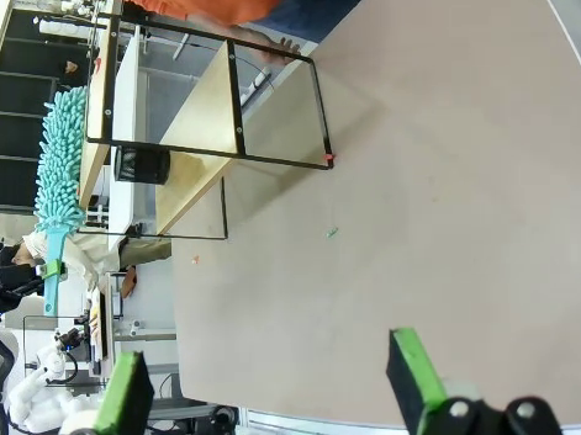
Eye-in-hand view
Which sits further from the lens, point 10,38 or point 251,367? Point 10,38.
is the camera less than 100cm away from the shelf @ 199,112 Yes.
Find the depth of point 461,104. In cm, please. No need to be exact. 46cm.
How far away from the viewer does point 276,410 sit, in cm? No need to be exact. 76cm.
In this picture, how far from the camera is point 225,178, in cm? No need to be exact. 101cm.
